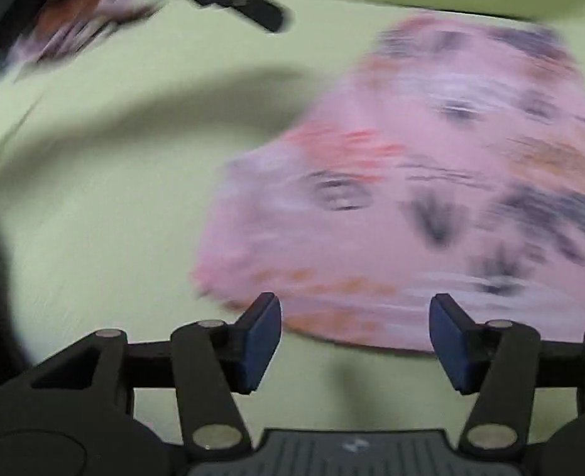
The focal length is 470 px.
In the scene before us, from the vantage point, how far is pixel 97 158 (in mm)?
374

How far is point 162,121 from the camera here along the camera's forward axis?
15.90 inches

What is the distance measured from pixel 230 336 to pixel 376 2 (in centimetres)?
65.4

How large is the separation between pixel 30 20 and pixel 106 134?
0.546 ft

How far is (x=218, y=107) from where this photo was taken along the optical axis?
0.411 m

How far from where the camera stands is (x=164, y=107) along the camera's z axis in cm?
42.1

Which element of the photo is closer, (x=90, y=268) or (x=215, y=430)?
(x=215, y=430)

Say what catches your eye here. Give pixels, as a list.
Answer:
- cloth (459, 191)

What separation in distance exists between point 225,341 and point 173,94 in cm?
39.0

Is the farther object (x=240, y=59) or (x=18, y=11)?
(x=240, y=59)

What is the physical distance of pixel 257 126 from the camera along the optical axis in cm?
38.2

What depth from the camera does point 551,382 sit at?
8.0 cm

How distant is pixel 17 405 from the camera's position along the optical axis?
6.4 cm

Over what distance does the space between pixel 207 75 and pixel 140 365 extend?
424 millimetres

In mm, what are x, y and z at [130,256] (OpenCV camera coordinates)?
(-106, 13, 292)

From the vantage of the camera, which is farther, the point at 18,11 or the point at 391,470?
the point at 18,11

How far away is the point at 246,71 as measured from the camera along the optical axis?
46.0cm

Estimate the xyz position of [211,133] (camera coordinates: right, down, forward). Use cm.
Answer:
(-6.9, -8.5, 38.1)
